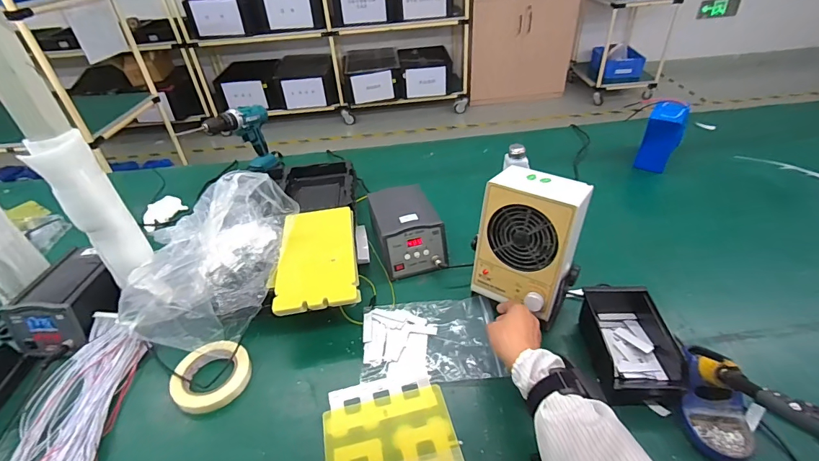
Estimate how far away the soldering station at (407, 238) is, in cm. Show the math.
Endpoints: (397, 186), (421, 274)
Real span ≈ 19.3 cm
Span in the image = √((421 - 397)² + (274 - 186)²) = 91 px
Focal length ≈ 400 px
Depth = focal length × real span / span in the image = 400 × 19.3 / 91 = 84.8 cm
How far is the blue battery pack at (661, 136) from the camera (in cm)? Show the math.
Endpoints: (674, 100), (651, 172)
Real span ≈ 20.0 cm
Span in the image = √((674 - 651)² + (172 - 100)²) = 76 px
Depth = focal length × real span / span in the image = 400 × 20.0 / 76 = 105.3 cm
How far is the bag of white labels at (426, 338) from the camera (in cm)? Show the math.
Endpoints: (360, 380), (504, 367)
Real span ≈ 24.9 cm
Span in the image = √((504 - 360)² + (380 - 367)²) = 145 px
Depth = focal length × real span / span in the image = 400 × 24.9 / 145 = 68.7 cm
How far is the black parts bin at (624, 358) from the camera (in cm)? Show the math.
Endpoints: (624, 286), (670, 408)
Real span ≈ 20.8 cm
Span in the image = √((670 - 624)² + (408 - 286)²) = 130 px
Depth = focal length × real span / span in the image = 400 × 20.8 / 130 = 64.0 cm
